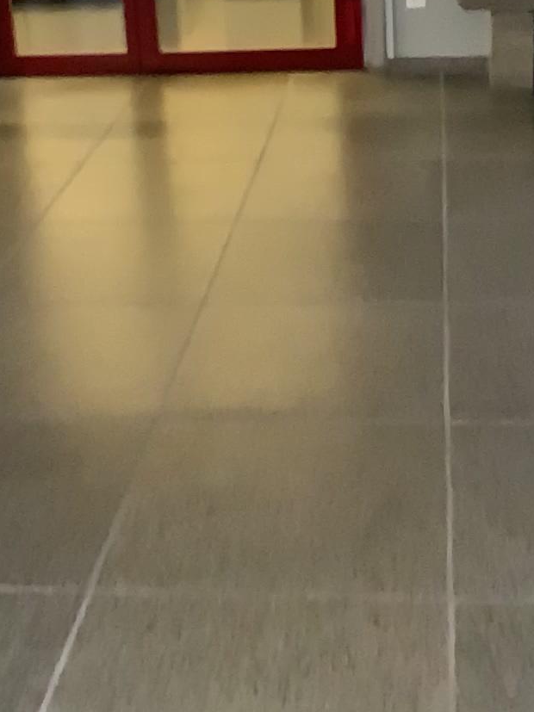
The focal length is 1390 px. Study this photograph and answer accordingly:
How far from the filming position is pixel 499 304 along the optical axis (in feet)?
12.7

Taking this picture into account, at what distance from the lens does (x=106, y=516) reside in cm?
298

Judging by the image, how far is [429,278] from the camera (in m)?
4.06

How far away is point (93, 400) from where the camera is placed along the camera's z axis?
3.46m

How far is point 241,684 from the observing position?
247 cm

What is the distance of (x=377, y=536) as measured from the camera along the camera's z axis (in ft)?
9.38

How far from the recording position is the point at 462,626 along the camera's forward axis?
102 inches

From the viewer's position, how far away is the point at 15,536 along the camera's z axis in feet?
9.60
